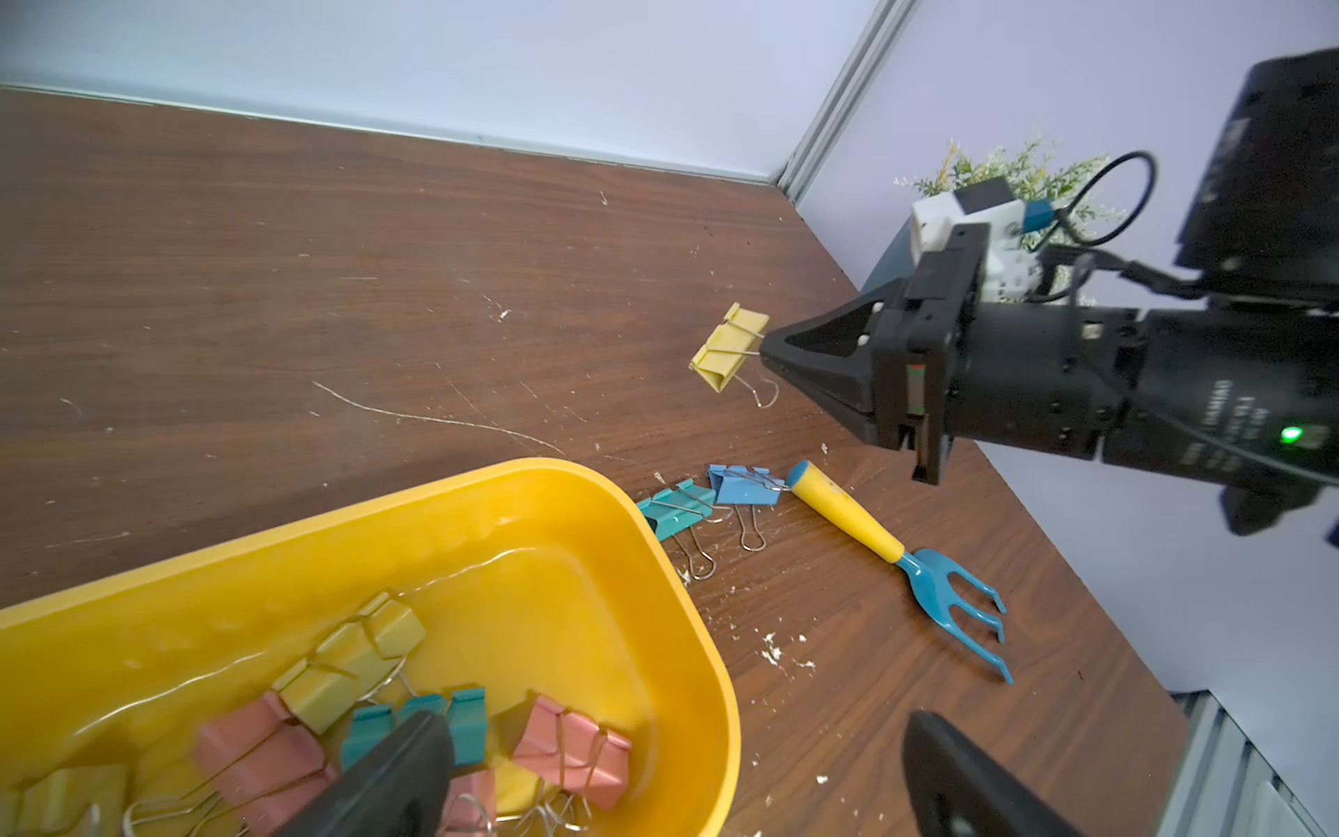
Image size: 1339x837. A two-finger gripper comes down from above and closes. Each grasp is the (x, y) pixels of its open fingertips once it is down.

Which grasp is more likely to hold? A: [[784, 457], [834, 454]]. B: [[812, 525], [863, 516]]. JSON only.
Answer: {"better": "B", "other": "misses"}

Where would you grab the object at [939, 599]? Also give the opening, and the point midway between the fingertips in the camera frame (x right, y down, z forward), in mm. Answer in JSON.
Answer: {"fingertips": [[808, 535], [870, 509]], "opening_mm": 76, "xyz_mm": [133, 52, 364]}

